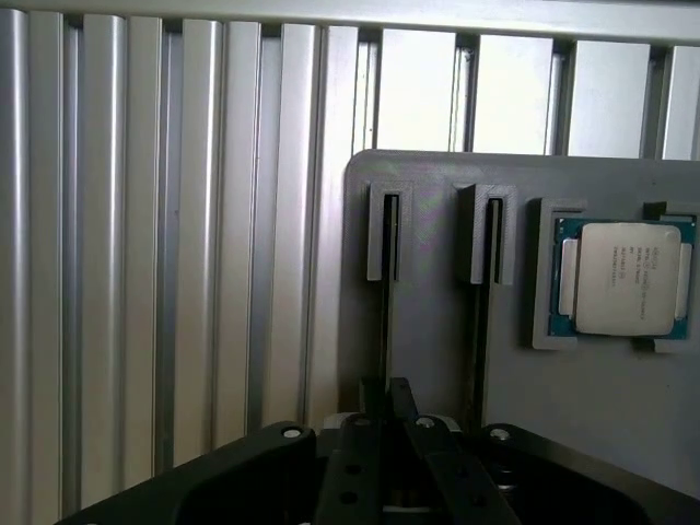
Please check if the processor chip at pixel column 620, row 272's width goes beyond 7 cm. no
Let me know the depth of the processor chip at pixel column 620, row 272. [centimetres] 15.8
